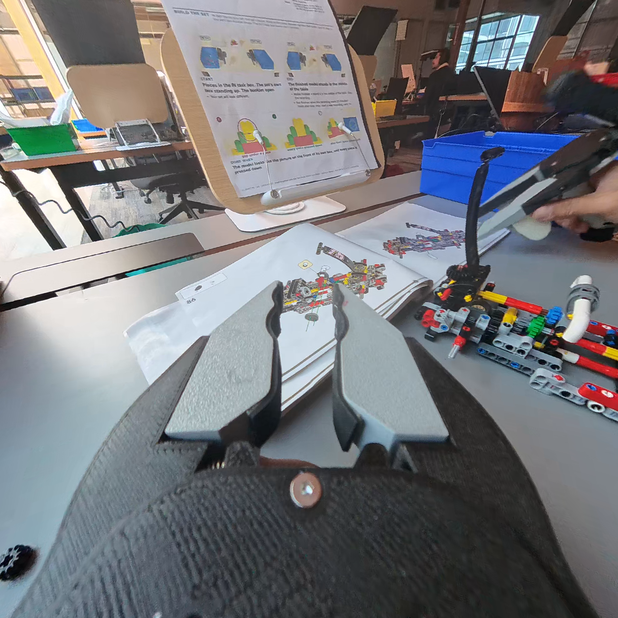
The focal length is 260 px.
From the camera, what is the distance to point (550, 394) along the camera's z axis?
193 millimetres

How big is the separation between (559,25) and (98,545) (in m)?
3.90

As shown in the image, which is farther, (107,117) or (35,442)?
(107,117)

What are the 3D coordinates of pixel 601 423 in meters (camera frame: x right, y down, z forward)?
(0.199, 0.078, 0.176)

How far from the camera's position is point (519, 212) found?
1.045ft

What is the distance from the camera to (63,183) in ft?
4.24

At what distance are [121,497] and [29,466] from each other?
7.90 inches

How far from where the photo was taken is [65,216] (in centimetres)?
259.6

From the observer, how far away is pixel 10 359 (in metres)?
0.25

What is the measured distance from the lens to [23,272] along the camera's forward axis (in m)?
0.39

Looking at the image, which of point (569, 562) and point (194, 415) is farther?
point (569, 562)

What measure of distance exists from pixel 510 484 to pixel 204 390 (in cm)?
7.6

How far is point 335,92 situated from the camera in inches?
17.25

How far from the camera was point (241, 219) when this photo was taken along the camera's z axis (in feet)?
1.65

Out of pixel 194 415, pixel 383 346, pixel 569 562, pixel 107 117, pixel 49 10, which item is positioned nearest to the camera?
pixel 194 415

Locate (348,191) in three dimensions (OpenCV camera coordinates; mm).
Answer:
(97, -288, 635)

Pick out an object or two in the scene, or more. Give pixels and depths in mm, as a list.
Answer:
- open booklet (254, 267): 326 mm

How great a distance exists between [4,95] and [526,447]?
6.56 meters
